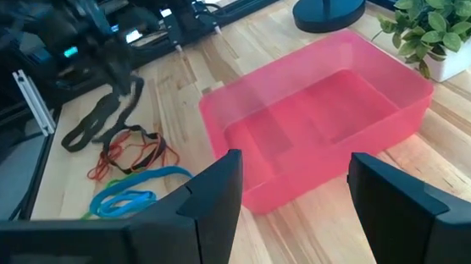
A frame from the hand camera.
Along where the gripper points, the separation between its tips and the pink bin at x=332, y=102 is 298 mm.
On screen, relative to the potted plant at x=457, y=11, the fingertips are lower.
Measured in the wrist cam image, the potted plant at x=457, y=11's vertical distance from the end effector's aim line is 55 mm up.
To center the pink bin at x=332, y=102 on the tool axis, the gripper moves 80 mm right and 76 mm down.
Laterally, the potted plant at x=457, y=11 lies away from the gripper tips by 185 mm right.
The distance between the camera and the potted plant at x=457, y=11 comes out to 289 mm.
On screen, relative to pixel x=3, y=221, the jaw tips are higher.
